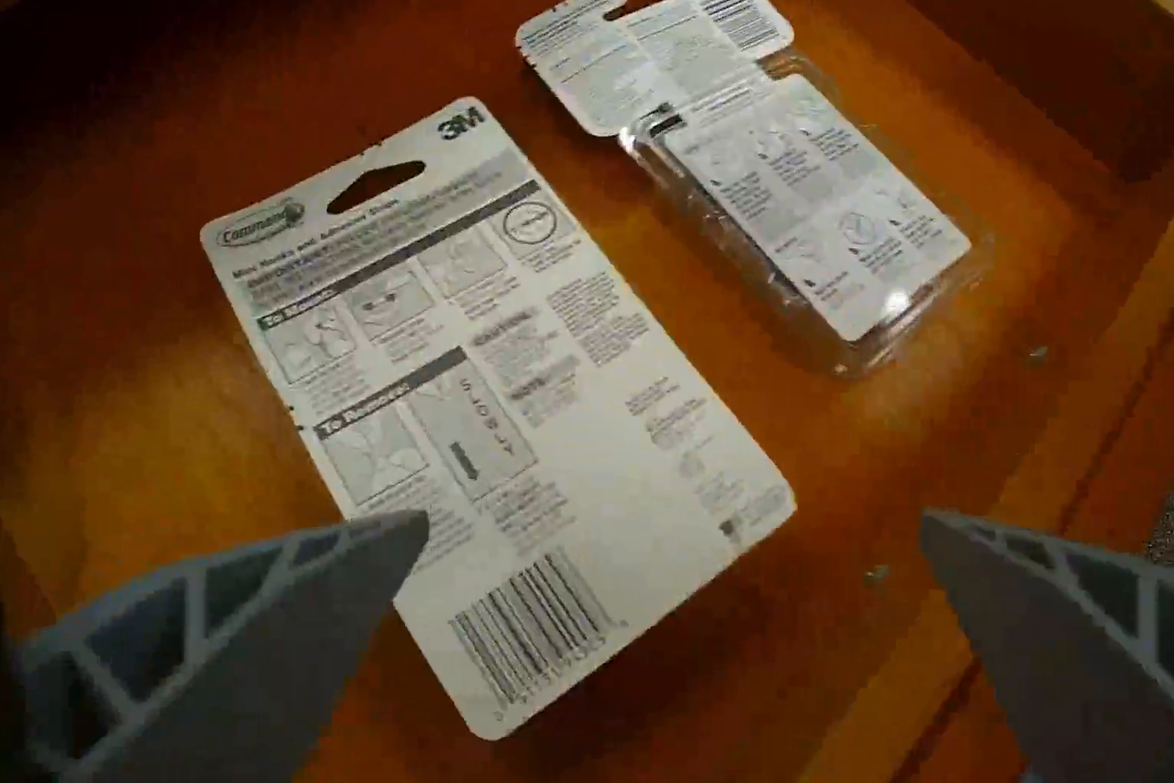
* **the white card at (466,364) width (real):** 9.8 cm
